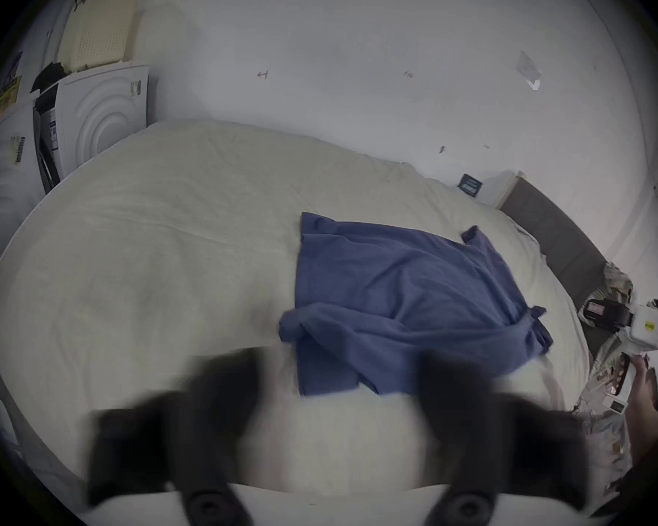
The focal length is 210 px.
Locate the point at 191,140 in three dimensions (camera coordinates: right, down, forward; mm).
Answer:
(-442, -385, 505)

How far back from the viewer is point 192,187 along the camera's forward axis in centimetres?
34.9

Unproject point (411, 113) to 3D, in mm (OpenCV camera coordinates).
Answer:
(396, -723, 802)

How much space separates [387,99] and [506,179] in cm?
94.5

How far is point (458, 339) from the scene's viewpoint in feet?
0.876

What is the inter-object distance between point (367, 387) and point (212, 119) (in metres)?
1.229

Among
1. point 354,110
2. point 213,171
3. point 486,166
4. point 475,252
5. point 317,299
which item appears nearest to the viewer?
point 317,299

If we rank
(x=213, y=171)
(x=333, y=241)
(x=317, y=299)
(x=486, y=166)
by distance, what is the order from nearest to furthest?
(x=317, y=299)
(x=333, y=241)
(x=213, y=171)
(x=486, y=166)

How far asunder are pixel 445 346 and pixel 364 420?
0.156 meters

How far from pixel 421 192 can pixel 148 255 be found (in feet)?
2.647

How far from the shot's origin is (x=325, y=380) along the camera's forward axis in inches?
7.83

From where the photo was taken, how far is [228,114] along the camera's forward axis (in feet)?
2.609

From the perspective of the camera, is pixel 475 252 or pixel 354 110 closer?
pixel 475 252

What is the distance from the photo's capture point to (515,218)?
2.972ft

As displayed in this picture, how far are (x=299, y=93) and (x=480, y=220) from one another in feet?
3.241

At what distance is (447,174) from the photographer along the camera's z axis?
1.021 m

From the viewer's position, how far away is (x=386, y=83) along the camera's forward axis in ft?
2.316

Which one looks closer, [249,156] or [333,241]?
[333,241]

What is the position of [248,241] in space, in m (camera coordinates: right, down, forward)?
(-0.121, -0.031, 0.302)

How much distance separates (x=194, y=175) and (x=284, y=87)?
27.89 inches

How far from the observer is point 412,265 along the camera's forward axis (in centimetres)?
35.8

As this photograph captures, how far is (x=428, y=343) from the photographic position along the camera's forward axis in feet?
0.846

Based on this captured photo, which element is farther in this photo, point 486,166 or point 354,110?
point 486,166
